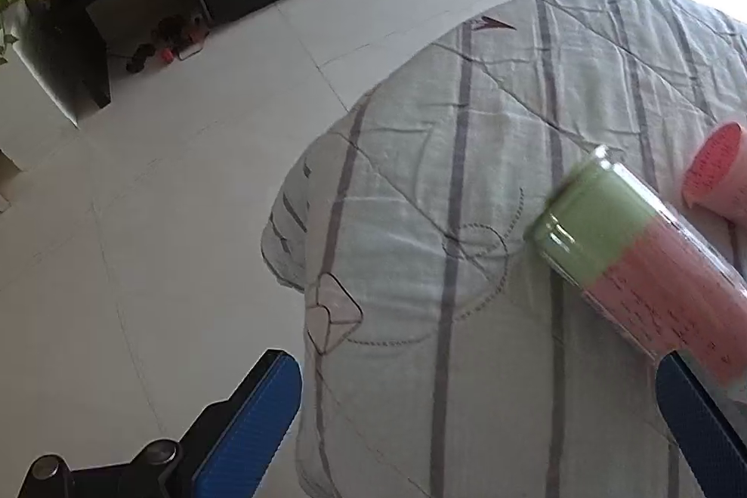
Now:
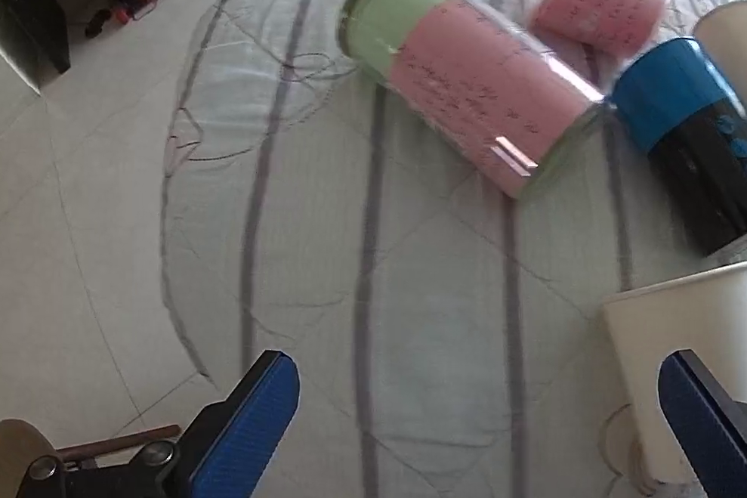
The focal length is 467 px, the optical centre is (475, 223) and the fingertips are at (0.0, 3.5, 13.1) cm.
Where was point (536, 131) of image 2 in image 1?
[729, 361]
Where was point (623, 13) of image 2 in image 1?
out of view
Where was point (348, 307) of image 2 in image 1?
[539, 497]
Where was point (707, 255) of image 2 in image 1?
out of view
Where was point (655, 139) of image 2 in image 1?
out of view
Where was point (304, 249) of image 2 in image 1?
[493, 445]
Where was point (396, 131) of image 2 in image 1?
[574, 320]
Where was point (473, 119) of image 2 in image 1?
[674, 346]
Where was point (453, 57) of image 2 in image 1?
[662, 287]
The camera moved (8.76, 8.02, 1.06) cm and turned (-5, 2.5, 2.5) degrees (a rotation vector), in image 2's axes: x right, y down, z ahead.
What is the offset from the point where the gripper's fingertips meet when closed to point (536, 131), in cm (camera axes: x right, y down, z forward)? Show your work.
In image 1: (729, 361)
Lens distortion: too large to triangulate
Depth by eye ≈ 18.7 cm
Right of the camera = (x - centre x) · depth / focal length = (536 - 475) · 18.7 / 467 = 2.4 cm
Down from the camera = (y - centre y) · depth / focal length = (131 - 223) · 18.7 / 467 = -3.7 cm
Offset = (right, down, depth) - fingertips = (2.4, -3.7, 18.7) - (0.0, 3.5, 13.1) = (2.4, -7.2, 5.6) cm
Is that point where the fingertips would close? no
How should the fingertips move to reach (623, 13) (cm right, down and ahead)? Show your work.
In image 1: out of view, so can't triangulate
Depth by eye ≈ 24.1 cm
Right of the camera ≈ 8.6 cm
Down from the camera ≈ -12.1 cm
Offset = (right, down, depth) - fingertips = (8.6, -12.1, 24.1) - (0.0, 3.5, 13.1) = (8.6, -15.6, 11.0) cm
Is that point where the fingertips would close? no
